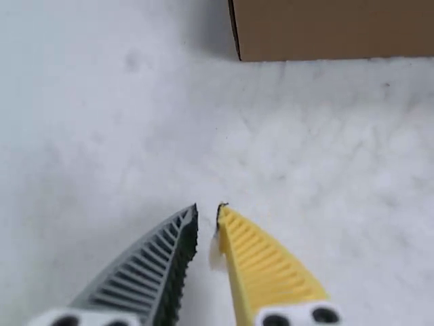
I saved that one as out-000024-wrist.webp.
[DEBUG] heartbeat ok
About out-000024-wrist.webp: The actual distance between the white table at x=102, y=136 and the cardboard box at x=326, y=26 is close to 13.8 cm.
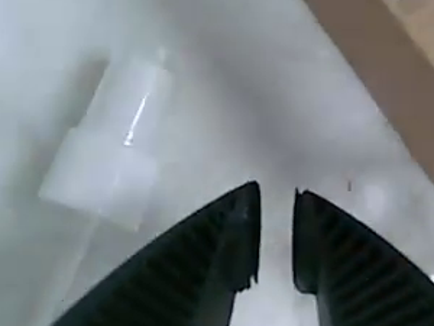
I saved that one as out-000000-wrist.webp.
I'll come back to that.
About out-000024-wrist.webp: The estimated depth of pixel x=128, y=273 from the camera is 9.1 cm.
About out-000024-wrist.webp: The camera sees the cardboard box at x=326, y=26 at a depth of 15.6 cm.
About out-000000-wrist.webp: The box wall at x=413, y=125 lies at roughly 15.9 cm from the camera.
